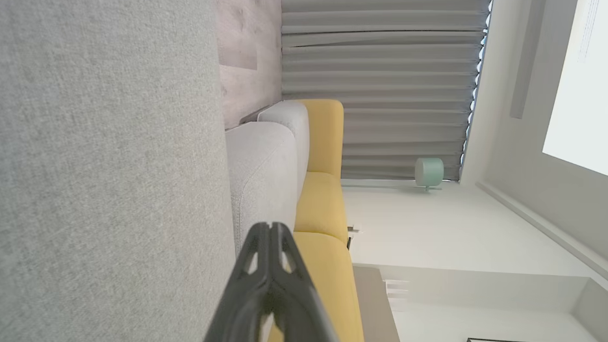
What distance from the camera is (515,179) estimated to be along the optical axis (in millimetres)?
3196

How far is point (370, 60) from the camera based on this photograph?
353.5 centimetres

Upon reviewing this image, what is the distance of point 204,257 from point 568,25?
137.07 inches

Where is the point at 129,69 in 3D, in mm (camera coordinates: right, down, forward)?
(-102, -60, 182)

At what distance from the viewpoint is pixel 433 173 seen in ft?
10.775

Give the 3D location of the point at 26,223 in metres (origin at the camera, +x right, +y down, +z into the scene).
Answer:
(-0.109, 0.020, 0.110)

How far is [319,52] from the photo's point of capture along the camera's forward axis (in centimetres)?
353.6

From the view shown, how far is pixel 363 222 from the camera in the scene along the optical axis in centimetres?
266.2

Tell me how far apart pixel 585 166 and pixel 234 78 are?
2.497m

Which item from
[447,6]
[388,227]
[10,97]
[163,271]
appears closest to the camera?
[10,97]

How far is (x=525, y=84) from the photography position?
3201 millimetres

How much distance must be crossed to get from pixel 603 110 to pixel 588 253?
3.484ft

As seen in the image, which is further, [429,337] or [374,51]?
[374,51]

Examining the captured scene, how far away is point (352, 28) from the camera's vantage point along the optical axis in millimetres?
3466

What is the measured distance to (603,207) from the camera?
2224 mm

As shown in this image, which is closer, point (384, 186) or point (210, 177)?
point (210, 177)

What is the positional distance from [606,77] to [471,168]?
142.2 centimetres

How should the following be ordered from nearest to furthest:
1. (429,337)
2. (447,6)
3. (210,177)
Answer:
(210,177) < (429,337) < (447,6)

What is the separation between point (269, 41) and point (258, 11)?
0.446m

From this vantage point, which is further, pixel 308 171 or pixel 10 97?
pixel 308 171

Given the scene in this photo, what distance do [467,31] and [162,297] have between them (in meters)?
3.917

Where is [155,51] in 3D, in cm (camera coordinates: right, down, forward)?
(-10.1, -8.1, 21.3)

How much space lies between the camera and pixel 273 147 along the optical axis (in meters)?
1.055
